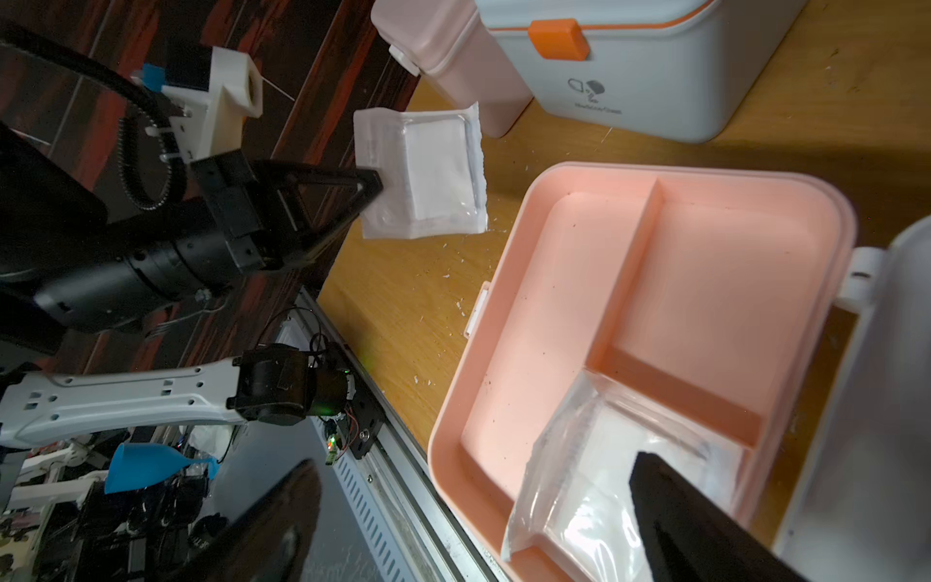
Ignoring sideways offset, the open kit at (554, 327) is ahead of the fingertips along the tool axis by 12.1 centimetres.
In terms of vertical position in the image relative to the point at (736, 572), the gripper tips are further up.
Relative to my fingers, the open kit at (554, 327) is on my right.
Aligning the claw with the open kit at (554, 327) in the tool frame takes 5.4 centimetres right and 3.0 centimetres down.
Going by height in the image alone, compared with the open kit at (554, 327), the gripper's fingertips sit lower.
